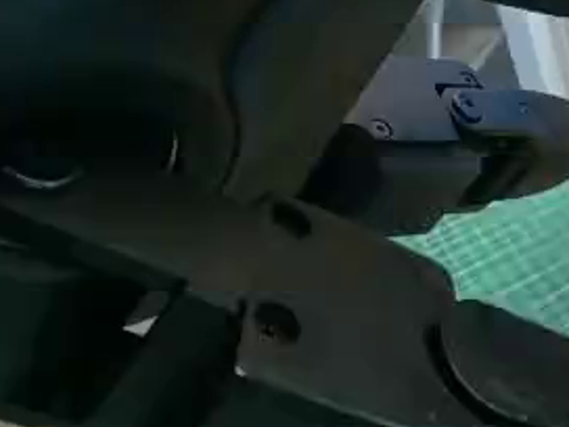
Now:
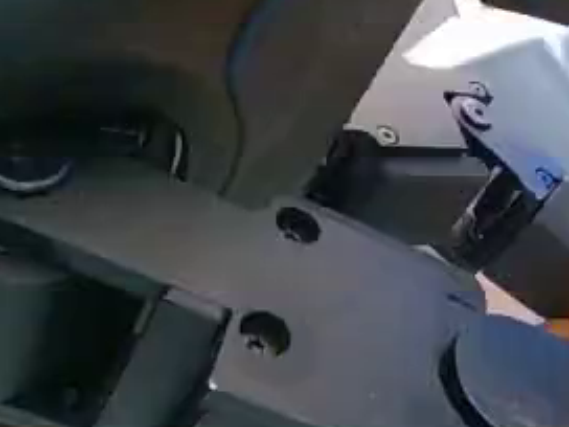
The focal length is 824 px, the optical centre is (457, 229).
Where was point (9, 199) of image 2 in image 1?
on the gripper
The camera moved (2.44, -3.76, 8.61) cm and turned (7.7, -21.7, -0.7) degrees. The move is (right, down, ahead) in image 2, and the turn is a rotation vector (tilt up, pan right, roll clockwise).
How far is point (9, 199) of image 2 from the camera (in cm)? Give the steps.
In image 1: it moves with the camera, so can't triangulate
Depth by eye ≈ 5.7 cm
